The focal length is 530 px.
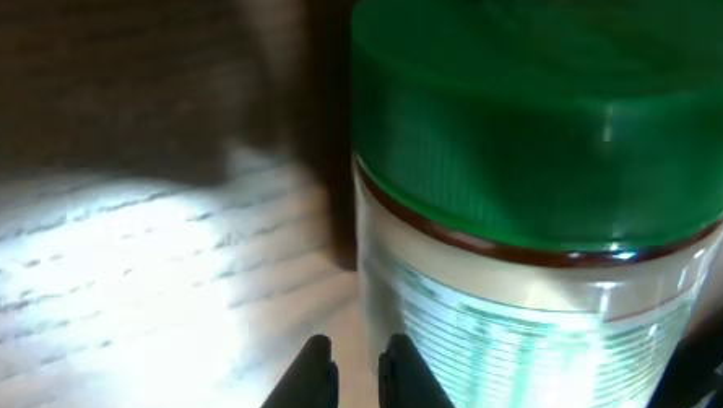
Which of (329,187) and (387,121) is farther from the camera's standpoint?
(329,187)

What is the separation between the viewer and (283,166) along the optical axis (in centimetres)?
11.3

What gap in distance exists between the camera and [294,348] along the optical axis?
14.7 cm

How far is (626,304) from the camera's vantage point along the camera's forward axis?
83mm

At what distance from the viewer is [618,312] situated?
84mm

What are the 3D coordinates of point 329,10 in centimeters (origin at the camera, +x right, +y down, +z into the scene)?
(-0.6, -3.7, 10.0)

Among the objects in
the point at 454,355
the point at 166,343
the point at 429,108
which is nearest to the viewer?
the point at 429,108

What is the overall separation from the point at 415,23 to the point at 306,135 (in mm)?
38

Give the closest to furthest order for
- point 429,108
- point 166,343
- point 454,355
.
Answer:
point 429,108 < point 454,355 < point 166,343

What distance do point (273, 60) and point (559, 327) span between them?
69 mm

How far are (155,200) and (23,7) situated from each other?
0.132ft

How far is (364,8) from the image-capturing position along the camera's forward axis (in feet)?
0.305

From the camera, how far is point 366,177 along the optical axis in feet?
0.295

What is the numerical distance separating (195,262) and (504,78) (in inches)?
3.02

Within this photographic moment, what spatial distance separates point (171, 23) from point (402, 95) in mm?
42

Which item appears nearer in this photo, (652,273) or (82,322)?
(652,273)

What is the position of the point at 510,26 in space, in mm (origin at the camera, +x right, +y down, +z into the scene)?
(24, -28, 82)

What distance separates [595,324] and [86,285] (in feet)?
0.304

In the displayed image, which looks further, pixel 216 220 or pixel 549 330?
pixel 216 220

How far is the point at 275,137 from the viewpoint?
109 millimetres

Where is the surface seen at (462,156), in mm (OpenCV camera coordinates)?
(14, -7, 72)

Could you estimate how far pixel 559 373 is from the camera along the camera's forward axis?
3.54 inches

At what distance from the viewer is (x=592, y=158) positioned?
6.7cm
